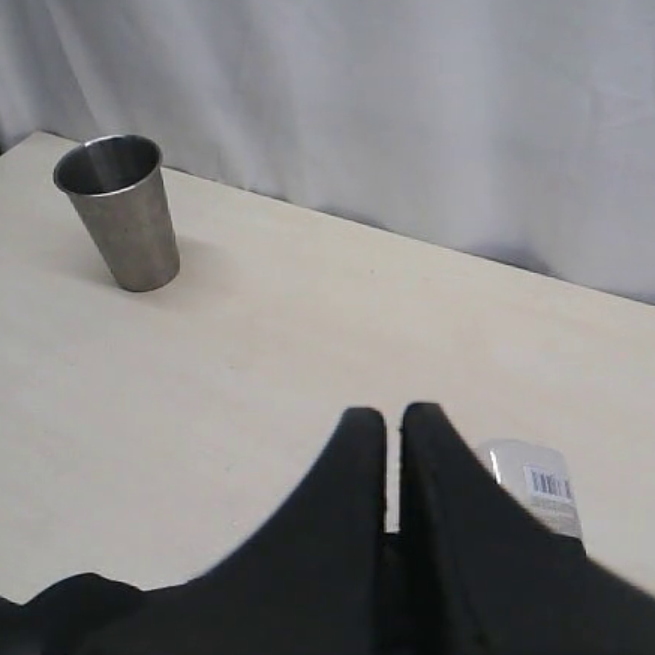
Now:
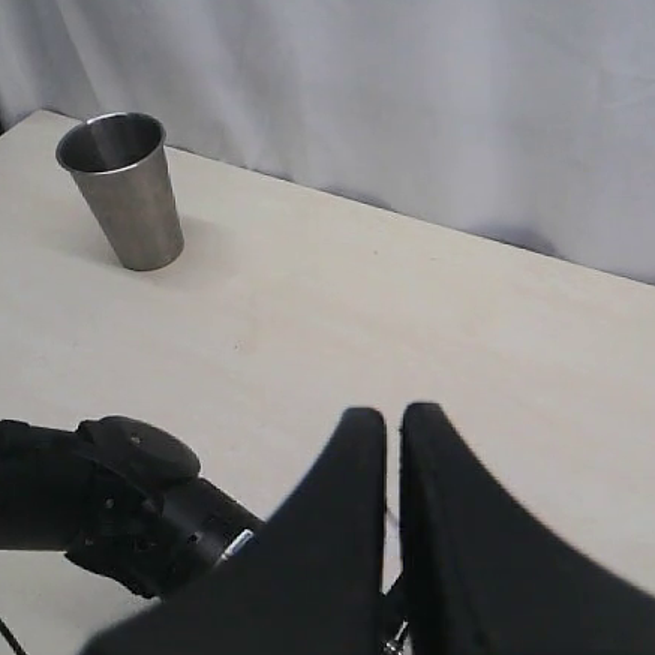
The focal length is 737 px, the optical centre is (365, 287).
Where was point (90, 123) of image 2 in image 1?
[88, 145]
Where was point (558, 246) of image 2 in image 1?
[552, 265]
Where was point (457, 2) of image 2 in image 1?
[451, 26]
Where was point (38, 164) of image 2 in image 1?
[35, 185]
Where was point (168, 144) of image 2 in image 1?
[165, 165]
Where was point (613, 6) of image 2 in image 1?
[605, 30]
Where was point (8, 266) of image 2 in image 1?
[4, 287]
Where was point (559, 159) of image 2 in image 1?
[553, 180]
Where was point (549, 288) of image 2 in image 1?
[544, 307]
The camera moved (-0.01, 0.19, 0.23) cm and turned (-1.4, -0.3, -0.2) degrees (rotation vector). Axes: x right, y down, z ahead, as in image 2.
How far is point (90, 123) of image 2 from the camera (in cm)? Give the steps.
Same point in image 1: (88, 145)
Lens distortion: small
Without the rotation = (88, 145) rotated by (1.4, 0.3, 0.2) degrees = (92, 126)
Disparity in y = 126 − 123 = 3 px, too small to triangulate
Depth by eye ≈ 66.5 cm
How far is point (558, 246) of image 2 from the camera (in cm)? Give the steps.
Same point in image 1: (552, 265)
Lens distortion: small
Without the rotation = (552, 265) rotated by (1.4, 0.3, 0.2) degrees = (556, 248)
Disparity in x = 556 − 558 = -2 px, too small to triangulate
Depth by eye ≈ 68.0 cm
